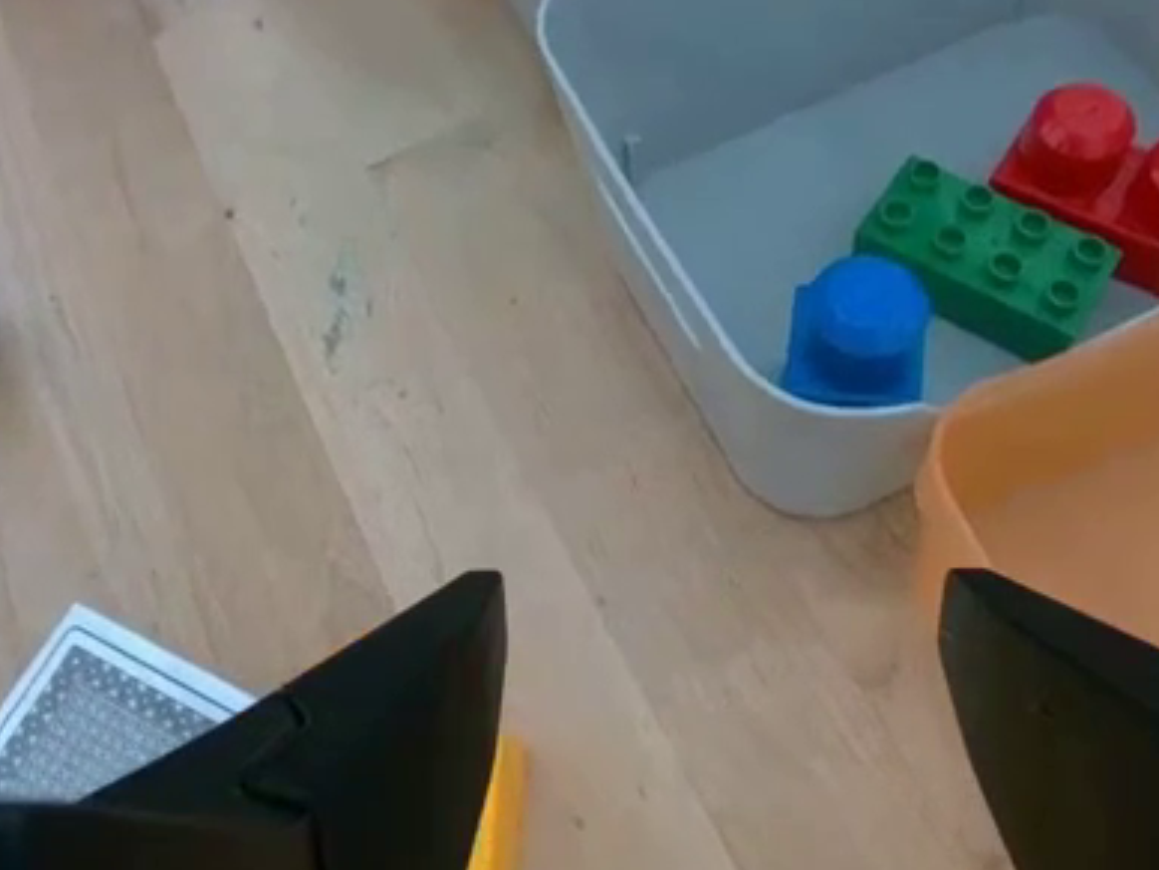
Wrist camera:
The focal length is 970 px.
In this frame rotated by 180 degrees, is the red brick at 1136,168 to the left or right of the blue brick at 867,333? Left.
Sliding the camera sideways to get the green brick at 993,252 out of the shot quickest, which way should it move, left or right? Left.
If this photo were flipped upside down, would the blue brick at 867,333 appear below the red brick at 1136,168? No.
